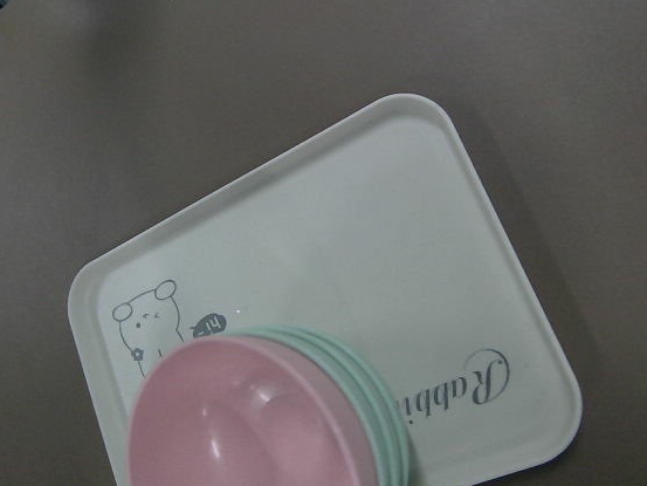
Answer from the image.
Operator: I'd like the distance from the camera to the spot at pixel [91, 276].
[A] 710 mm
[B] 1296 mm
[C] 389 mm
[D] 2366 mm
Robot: C
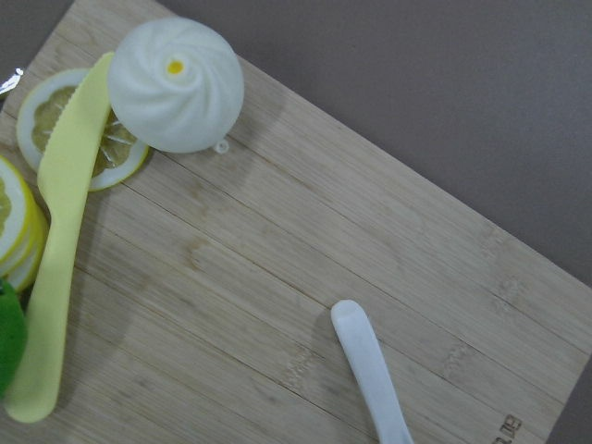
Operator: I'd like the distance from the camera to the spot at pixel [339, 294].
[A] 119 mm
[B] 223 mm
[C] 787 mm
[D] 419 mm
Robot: B
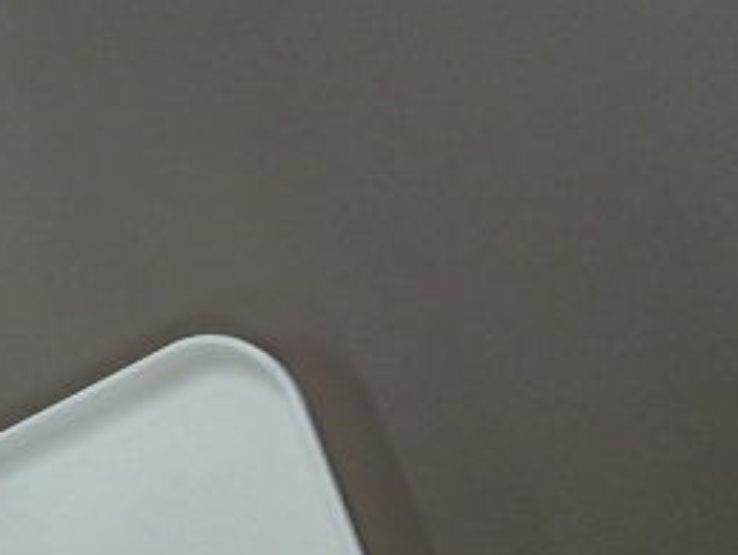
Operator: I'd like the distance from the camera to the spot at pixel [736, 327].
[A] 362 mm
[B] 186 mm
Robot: A
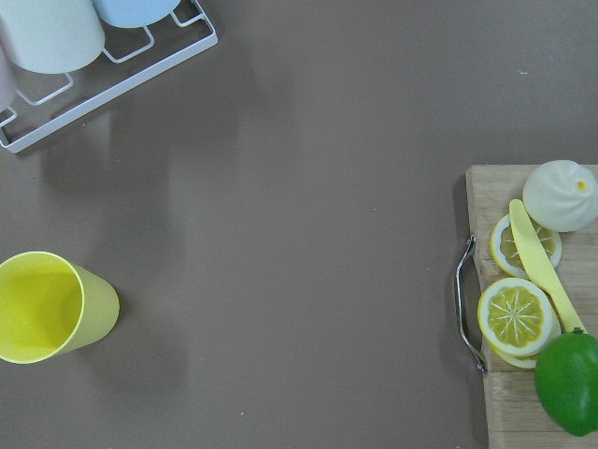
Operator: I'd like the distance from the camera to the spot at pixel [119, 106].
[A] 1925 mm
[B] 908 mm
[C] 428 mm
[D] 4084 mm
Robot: C
